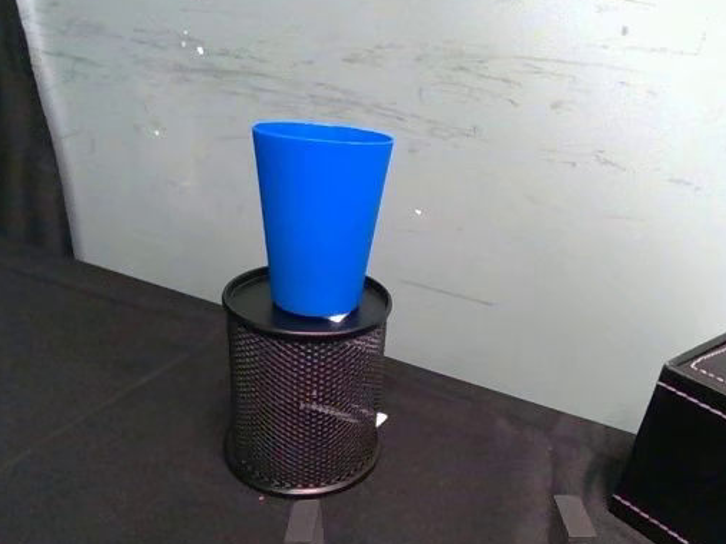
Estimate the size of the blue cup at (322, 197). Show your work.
Real size ≈ 9.4 cm
Opposite edges: (322, 125), (322, 315)
Apparent size = 315 − 125 = 190 px
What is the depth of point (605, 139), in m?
0.548
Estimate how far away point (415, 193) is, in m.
0.654
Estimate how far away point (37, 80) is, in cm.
82.5
